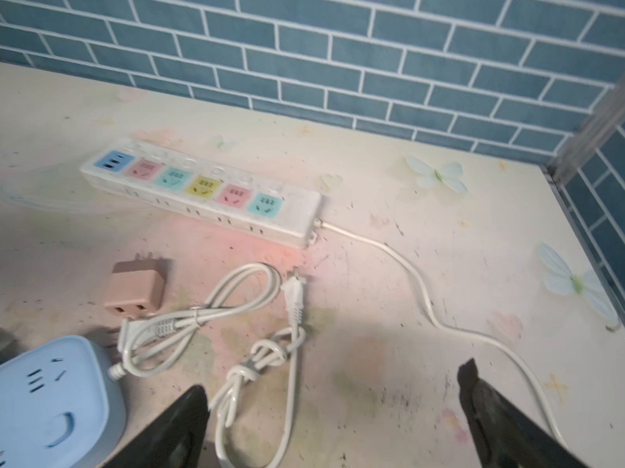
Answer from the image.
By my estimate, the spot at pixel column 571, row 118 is 44.8cm from the camera.
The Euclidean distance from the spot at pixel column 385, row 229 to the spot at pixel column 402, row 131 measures 26.2cm.
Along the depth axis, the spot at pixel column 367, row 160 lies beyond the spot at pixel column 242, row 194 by 10.8cm.
